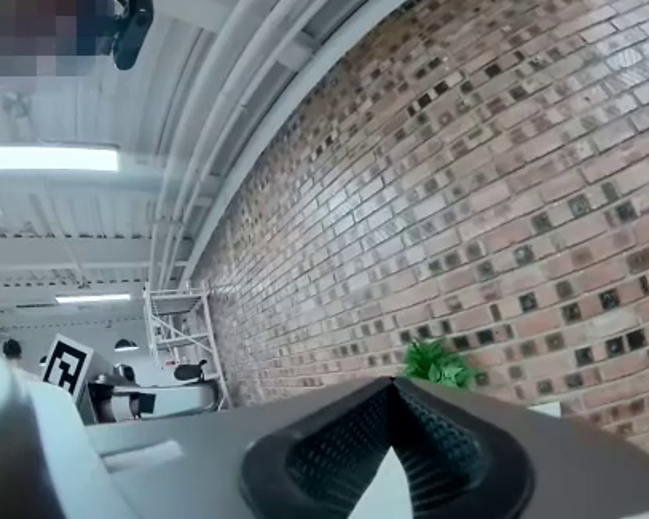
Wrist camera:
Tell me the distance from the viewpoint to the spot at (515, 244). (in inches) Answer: about 19.0 in
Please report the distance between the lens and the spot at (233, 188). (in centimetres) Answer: about 204.9 cm
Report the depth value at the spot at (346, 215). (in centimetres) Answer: about 97.2 cm
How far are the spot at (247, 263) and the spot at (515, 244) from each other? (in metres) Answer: about 1.646 m
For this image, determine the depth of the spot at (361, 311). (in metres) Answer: about 0.913 m
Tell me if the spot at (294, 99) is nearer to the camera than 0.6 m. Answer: no
